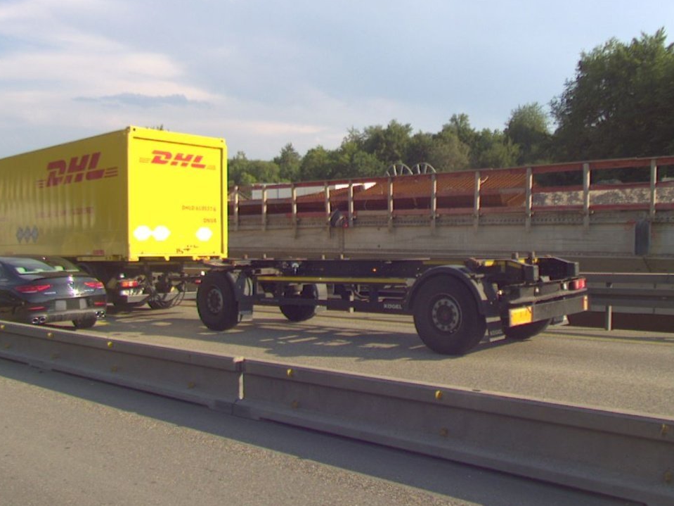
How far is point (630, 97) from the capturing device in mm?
76051

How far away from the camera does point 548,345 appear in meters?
10.2

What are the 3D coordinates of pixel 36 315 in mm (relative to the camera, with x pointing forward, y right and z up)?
(11861, -5031, -1018)

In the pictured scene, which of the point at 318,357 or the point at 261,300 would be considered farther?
the point at 261,300

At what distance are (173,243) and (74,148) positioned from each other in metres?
3.30

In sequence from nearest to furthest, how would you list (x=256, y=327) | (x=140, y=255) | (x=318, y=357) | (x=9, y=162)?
1. (x=318, y=357)
2. (x=256, y=327)
3. (x=140, y=255)
4. (x=9, y=162)

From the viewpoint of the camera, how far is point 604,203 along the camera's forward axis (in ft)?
64.4

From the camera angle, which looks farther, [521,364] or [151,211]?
[151,211]

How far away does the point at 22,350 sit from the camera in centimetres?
967

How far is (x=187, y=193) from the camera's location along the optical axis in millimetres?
15808

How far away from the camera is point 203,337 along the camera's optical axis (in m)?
11.9

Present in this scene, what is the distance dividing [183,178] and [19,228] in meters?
5.59

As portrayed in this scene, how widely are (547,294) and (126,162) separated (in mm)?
9162

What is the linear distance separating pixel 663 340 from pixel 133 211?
34.2 feet

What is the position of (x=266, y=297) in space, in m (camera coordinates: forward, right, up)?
(13.78, -1.39, -0.84)

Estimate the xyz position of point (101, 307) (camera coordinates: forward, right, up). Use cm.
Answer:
(1248, -415, -94)

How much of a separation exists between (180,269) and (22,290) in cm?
491

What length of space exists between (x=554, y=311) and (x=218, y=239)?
9.05 m

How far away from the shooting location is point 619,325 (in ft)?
41.1

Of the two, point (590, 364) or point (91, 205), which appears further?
point (91, 205)

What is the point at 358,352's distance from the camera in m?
9.96

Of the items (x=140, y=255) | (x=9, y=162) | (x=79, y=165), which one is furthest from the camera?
(x=9, y=162)

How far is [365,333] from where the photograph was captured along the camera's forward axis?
39.2 feet
